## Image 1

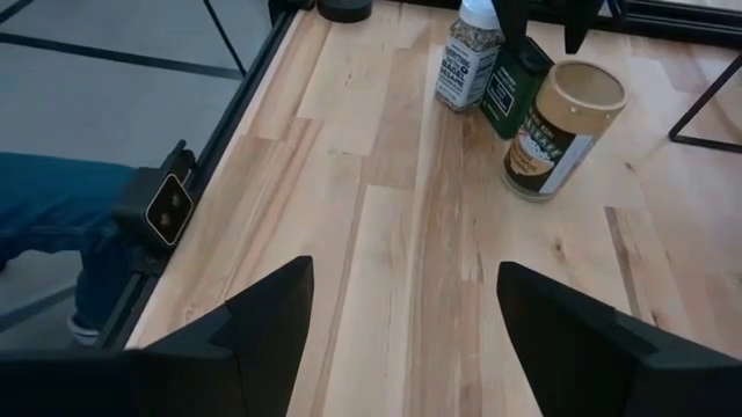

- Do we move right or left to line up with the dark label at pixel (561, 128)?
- right
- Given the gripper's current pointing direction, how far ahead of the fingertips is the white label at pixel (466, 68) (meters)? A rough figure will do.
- about 0.30 m
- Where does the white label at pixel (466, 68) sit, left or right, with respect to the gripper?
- right
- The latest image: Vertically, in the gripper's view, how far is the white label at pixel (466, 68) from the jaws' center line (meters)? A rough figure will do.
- up 0.06 m
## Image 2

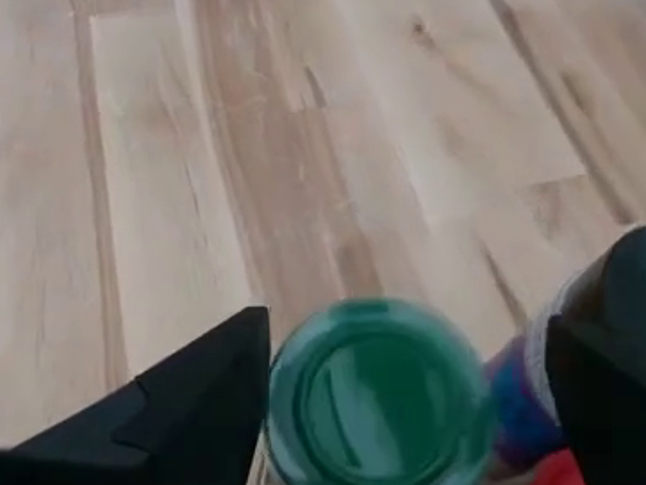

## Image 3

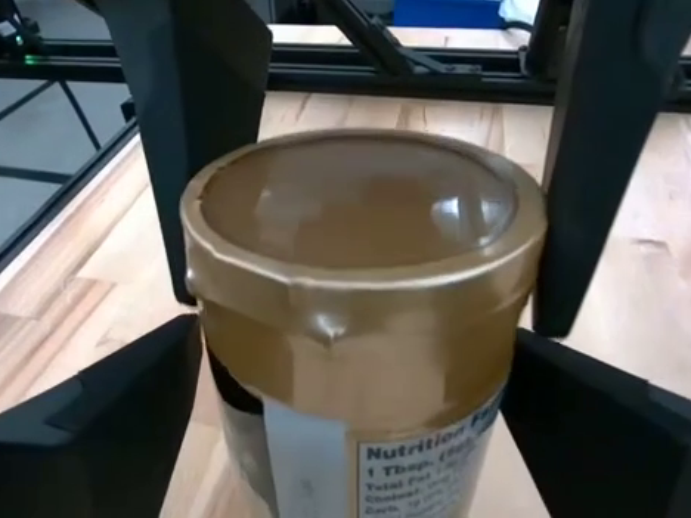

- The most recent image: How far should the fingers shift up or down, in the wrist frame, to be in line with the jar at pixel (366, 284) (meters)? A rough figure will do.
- up 0.03 m
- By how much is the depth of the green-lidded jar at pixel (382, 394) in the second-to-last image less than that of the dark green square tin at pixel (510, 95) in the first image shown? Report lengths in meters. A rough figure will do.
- 0.25 m
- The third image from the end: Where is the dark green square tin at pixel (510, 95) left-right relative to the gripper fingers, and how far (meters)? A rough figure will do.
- right 0.12 m
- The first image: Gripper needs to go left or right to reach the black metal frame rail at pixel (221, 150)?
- left
